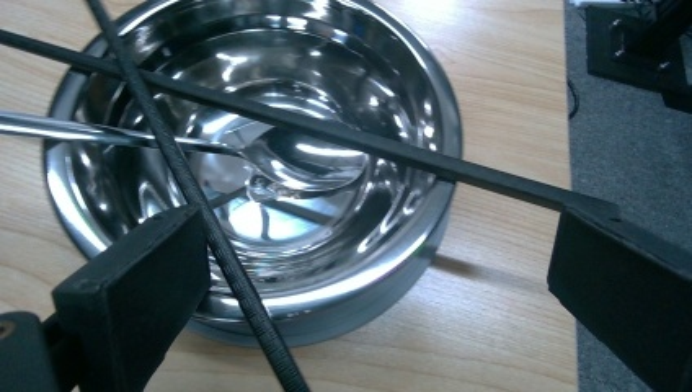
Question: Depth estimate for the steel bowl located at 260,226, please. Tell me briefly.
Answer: 15.0 centimetres or so.

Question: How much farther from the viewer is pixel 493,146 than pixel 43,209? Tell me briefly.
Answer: By about 3.3 centimetres.

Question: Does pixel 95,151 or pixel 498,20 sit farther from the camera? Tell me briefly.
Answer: That's pixel 498,20.

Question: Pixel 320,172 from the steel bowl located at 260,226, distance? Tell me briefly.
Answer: My estimate is 3.4 centimetres.

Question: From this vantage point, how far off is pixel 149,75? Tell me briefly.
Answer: It's 11.8 centimetres away.

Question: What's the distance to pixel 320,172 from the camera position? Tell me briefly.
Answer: Close to 15.1 centimetres.

